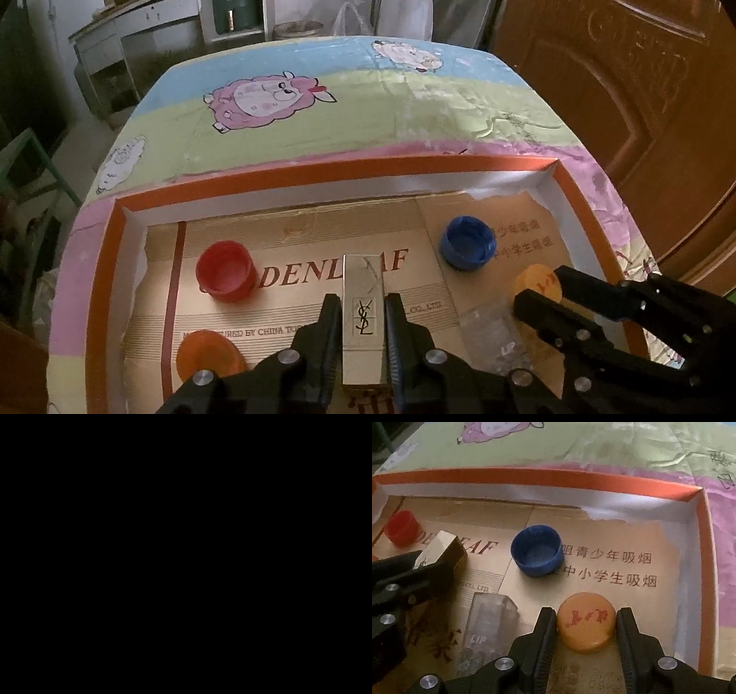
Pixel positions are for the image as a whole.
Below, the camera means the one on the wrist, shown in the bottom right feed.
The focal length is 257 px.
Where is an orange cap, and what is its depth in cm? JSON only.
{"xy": [587, 625], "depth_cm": 11.6}
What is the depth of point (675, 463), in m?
0.208
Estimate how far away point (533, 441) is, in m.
0.238
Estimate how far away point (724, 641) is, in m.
0.121
